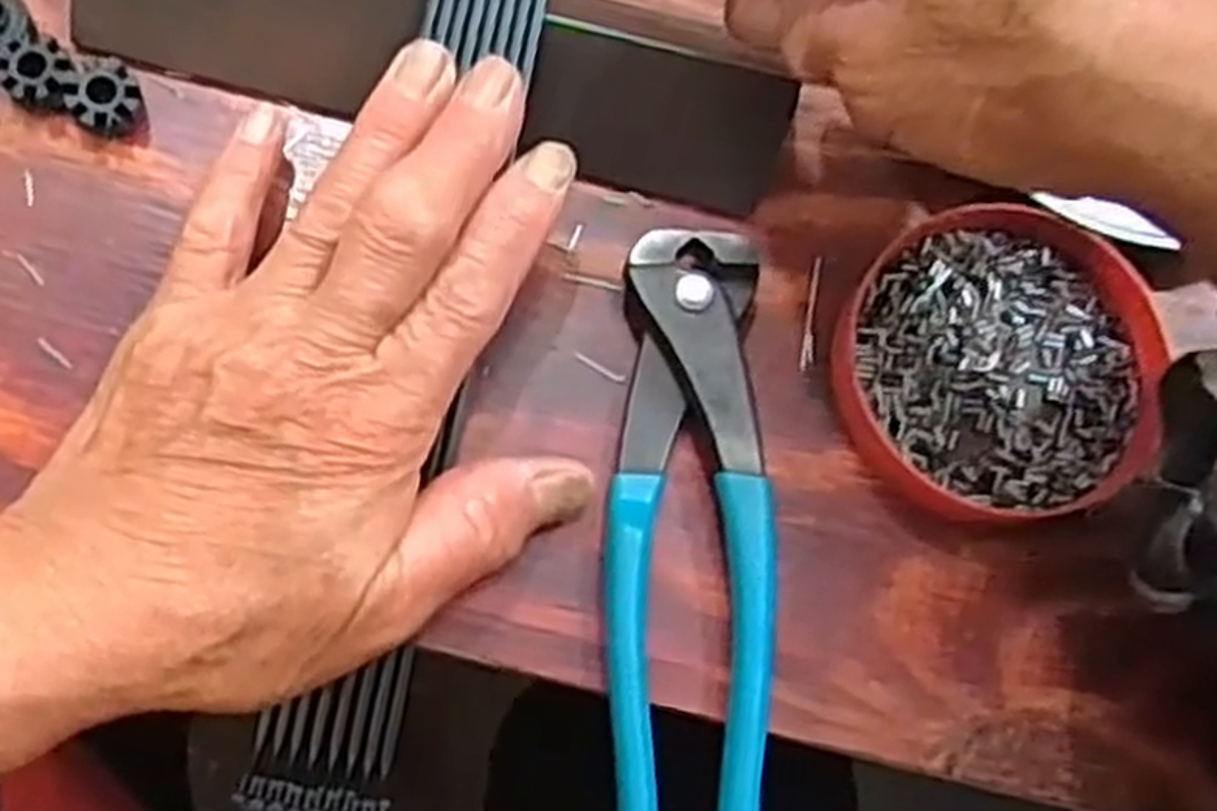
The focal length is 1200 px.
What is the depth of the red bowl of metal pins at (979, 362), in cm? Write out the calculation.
Endpoints: (830, 362), (1170, 362)
Actual size ~ 8.7 cm
Size in pixels = 1170 - 830 = 340 px
Distance from the camera = focal length * actual size / size in pixels = 1200 * 8.7 / 340 = 30.7 cm
